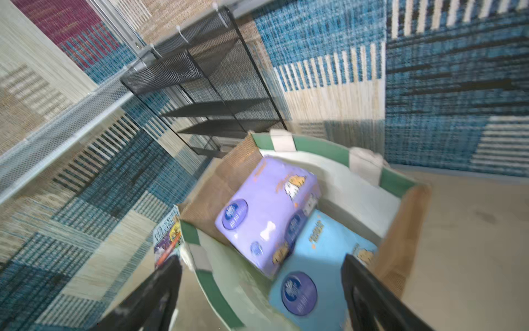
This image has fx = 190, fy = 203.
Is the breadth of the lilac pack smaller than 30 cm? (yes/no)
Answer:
Yes
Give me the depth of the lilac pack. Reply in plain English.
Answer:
That's 25.0 cm.
